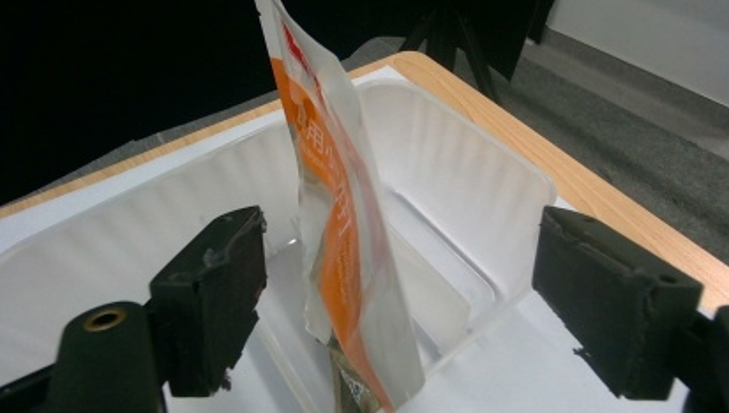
From the look of it, the pouch near (x=341, y=253) is 12.7 cm from the camera.
Between point (x=659, y=375) and point (x=683, y=101), the more distant from the lens is point (x=683, y=101).
The estimated depth of point (x=602, y=270) from the camera is 7.2 cm.
The distance of the pouch near (x=341, y=253) from point (x=666, y=15) is about 157.7 cm.
The camera's distance to point (x=666, y=15) is greater than its distance to point (x=519, y=334) by 98.3 cm.
Measured point to point, point (x=683, y=101) and point (x=519, y=334) are 150.7 cm apart.
